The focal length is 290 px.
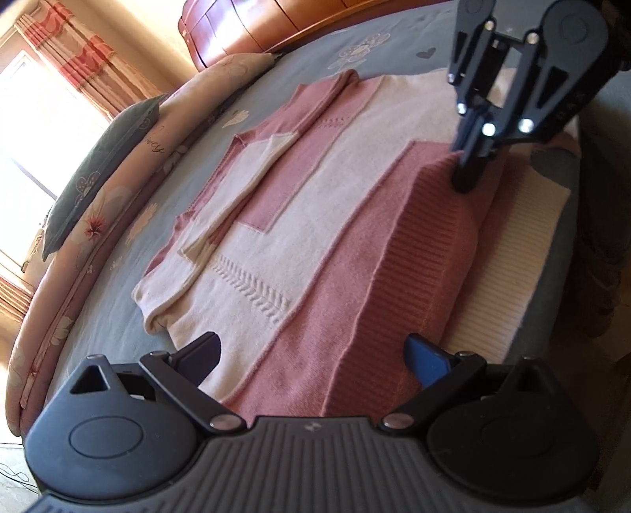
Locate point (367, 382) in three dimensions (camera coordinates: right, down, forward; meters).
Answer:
(0.026, 0.055, 0.130)

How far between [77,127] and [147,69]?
2.514 feet

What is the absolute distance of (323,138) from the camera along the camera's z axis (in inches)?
13.39

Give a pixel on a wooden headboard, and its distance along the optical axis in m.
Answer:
(252, 28), 0.958 m

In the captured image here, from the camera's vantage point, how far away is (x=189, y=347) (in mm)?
114

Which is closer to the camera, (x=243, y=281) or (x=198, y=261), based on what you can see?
(x=243, y=281)

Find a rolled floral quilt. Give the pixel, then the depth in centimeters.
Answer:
(79, 245), 72.8 centimeters

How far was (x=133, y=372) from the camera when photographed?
0.270ft

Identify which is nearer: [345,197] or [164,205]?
[345,197]

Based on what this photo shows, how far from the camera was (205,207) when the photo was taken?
42.0cm

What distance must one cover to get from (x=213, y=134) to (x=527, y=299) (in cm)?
85.9

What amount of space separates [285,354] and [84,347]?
64.3 centimetres

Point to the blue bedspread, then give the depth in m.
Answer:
(118, 315), 0.466 m

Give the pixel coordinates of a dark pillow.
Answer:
[98,166]

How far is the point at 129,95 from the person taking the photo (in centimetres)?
173.0

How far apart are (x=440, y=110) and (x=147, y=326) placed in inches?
16.00

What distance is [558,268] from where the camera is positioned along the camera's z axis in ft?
0.421

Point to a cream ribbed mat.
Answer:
(508, 268)

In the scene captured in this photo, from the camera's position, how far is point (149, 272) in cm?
42.8

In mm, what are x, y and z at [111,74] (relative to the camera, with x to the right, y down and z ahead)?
(-1615, -1545, 1565)

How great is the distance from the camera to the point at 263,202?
0.342 meters

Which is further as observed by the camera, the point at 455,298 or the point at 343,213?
the point at 343,213
